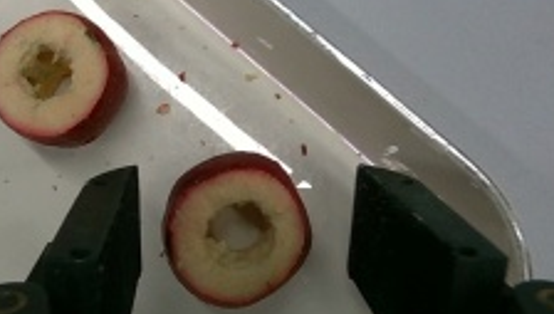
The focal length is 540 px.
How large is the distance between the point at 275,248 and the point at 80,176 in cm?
5.2

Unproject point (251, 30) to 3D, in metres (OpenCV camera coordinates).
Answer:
(-0.006, -0.028, 0.123)

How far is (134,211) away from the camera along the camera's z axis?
0.094 m

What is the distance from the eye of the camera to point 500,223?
0.356 feet

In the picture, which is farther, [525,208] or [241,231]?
[525,208]

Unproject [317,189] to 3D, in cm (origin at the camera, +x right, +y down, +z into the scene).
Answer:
(0.9, 0.7, 12.4)

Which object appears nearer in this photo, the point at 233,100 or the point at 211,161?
the point at 211,161

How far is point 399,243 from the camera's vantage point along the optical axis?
0.276ft

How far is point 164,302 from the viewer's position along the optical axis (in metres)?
0.119

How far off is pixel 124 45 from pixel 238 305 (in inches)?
2.67

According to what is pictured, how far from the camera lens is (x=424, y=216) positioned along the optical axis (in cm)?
8.0

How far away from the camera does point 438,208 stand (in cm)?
8.3

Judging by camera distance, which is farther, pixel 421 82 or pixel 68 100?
pixel 421 82

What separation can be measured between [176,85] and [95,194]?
0.047m

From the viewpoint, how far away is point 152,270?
12.0 cm

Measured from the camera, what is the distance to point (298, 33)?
0.372 feet

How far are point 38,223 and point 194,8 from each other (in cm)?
6.4

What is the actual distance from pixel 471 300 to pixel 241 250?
0.046 meters

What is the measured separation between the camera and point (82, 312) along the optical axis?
0.214 feet

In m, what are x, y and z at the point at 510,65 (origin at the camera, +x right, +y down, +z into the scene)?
(0.053, -0.021, 0.132)
